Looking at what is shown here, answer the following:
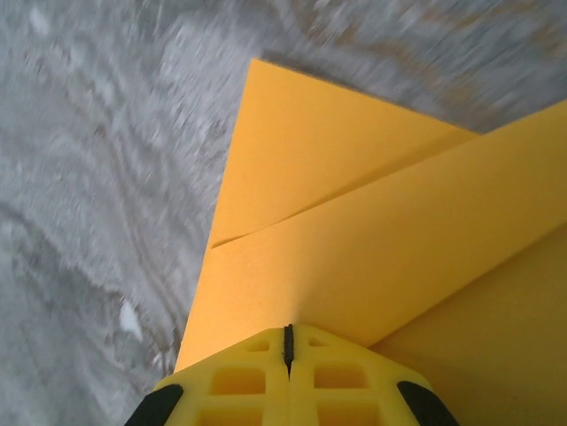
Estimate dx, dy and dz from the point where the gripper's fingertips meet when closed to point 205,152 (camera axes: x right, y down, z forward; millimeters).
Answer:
(-27, -56, 20)

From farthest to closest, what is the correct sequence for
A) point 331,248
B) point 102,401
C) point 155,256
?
1. point 102,401
2. point 155,256
3. point 331,248

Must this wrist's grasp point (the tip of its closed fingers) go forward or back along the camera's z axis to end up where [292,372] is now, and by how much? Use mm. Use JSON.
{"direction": "back", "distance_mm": 26}

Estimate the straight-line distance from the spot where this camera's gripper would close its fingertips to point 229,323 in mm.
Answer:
25

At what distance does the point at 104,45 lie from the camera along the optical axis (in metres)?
0.15

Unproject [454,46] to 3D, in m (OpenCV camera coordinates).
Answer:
(0.032, -0.031, 0.064)

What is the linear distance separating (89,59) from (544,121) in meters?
0.18

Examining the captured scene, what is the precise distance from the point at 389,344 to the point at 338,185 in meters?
0.04

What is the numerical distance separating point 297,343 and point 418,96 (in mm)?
59

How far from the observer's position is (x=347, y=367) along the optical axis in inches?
2.79

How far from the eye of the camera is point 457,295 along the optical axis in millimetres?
65

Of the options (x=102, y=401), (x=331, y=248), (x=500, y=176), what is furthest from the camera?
(x=102, y=401)

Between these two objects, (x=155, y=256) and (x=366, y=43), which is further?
(x=155, y=256)

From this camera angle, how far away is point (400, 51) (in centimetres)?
7.0

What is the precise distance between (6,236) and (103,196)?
218 millimetres

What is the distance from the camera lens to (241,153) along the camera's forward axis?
9.3cm

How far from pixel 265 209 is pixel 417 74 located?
47 millimetres

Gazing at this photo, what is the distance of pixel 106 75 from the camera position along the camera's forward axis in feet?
0.50

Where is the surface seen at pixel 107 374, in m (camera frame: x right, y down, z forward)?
(-0.099, 0.090, 0.192)

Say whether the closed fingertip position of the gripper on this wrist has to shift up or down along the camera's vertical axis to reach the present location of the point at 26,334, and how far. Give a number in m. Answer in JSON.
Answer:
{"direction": "down", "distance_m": 0.072}

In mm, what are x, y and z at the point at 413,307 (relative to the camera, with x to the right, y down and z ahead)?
(26, 19, 71)

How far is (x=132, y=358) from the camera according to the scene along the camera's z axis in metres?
0.17

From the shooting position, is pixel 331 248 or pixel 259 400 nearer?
pixel 259 400

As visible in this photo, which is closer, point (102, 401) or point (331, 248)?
point (331, 248)

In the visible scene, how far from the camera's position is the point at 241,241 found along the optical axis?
98 millimetres

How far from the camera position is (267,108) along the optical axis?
0.280 feet

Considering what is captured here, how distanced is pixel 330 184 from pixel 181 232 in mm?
72
